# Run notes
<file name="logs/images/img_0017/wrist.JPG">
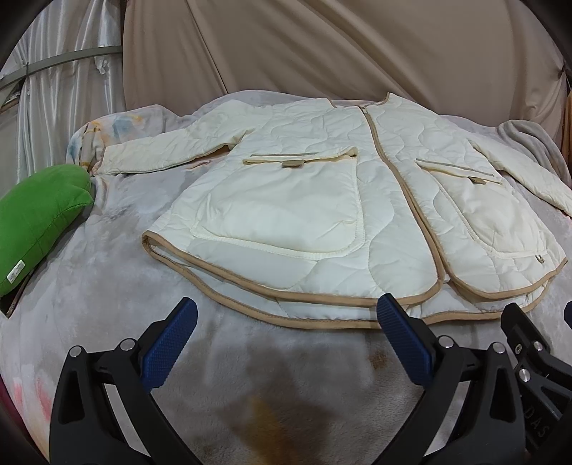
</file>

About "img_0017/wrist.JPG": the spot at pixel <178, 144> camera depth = 46 centimetres
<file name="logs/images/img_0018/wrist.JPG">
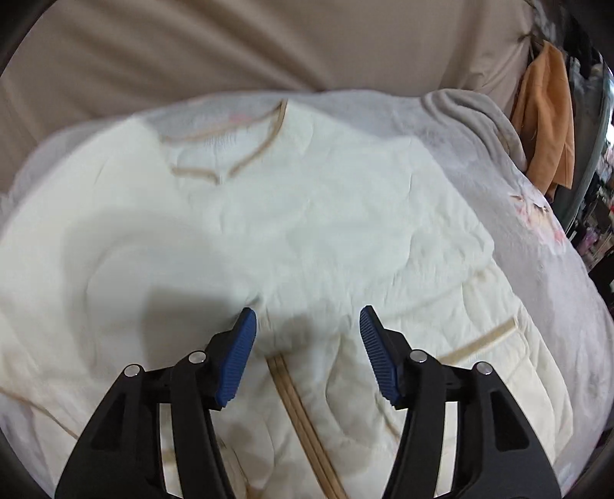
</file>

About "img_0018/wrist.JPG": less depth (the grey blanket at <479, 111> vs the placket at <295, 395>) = the placket
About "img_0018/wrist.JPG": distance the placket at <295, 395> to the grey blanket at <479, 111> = 64 centimetres
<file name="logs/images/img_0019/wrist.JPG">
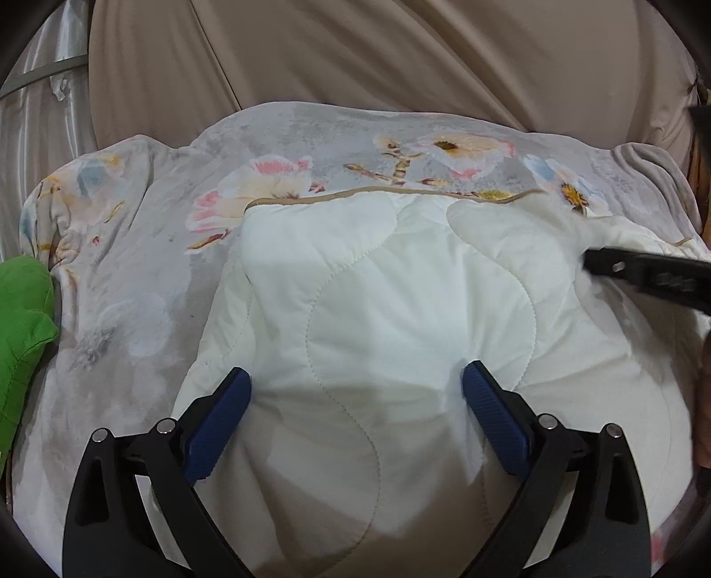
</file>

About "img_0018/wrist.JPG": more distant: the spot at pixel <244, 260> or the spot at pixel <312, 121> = the spot at pixel <312, 121>
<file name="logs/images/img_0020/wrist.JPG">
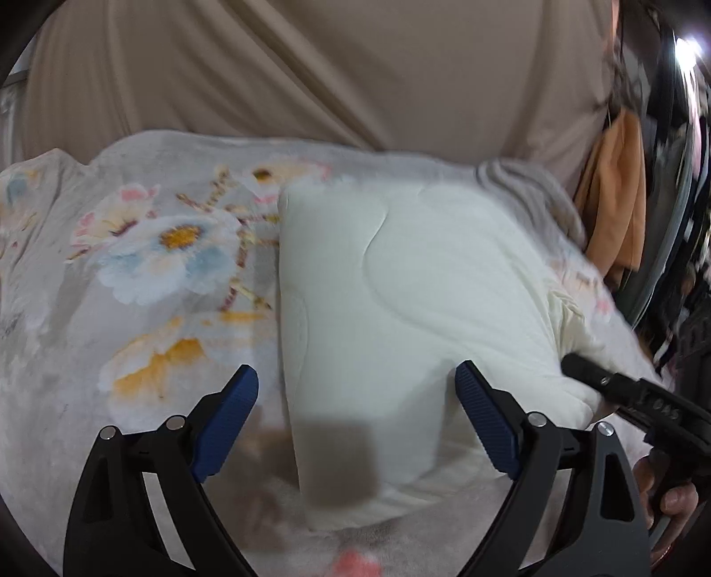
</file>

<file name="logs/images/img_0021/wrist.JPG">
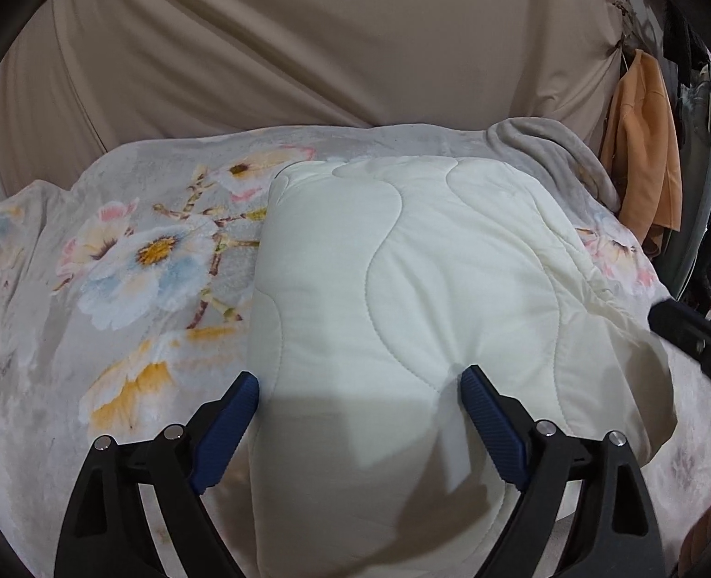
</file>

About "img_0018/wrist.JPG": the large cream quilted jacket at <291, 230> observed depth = 18 centimetres
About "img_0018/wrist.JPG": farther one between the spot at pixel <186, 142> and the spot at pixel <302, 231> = the spot at pixel <186, 142>
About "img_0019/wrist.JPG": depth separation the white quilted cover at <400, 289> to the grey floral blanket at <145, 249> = 15 centimetres
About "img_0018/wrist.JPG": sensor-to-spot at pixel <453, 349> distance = 15 centimetres
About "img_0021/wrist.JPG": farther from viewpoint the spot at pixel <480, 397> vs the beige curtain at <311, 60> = the beige curtain at <311, 60>
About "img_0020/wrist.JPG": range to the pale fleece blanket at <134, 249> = 29 centimetres
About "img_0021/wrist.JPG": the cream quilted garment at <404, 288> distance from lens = 13 centimetres
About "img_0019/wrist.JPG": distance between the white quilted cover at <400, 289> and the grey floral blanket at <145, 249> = 34 centimetres
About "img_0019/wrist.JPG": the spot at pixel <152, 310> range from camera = 20 centimetres
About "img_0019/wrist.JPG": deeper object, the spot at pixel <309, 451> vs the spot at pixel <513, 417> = the spot at pixel <309, 451>
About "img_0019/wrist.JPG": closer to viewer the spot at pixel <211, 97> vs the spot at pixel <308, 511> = the spot at pixel <308, 511>
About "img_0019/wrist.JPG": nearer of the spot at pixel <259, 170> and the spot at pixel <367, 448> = the spot at pixel <367, 448>
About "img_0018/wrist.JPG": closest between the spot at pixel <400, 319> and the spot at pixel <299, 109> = the spot at pixel <400, 319>
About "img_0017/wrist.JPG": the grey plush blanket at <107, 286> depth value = 18 centimetres
